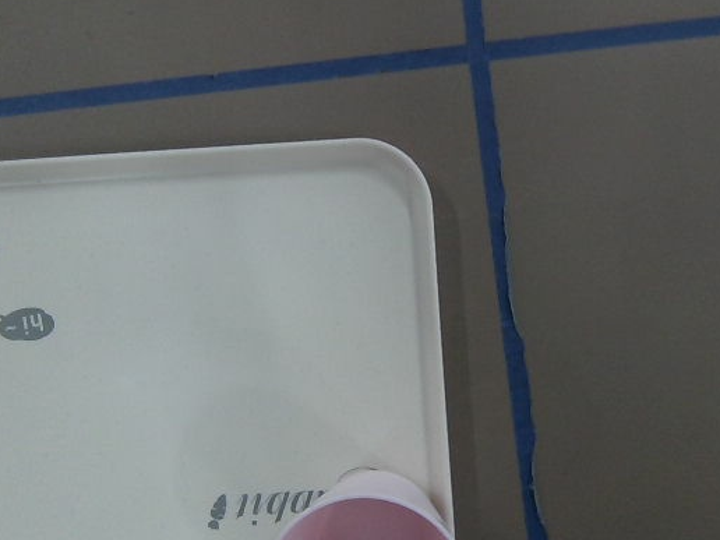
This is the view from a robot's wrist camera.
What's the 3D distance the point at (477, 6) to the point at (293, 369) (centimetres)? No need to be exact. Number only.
20
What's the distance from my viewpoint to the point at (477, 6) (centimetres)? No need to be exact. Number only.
33
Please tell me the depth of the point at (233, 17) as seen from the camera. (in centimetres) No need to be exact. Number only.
34
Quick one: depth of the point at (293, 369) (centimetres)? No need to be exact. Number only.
32
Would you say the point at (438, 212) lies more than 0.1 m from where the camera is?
Yes.
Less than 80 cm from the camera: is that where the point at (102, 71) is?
Yes.
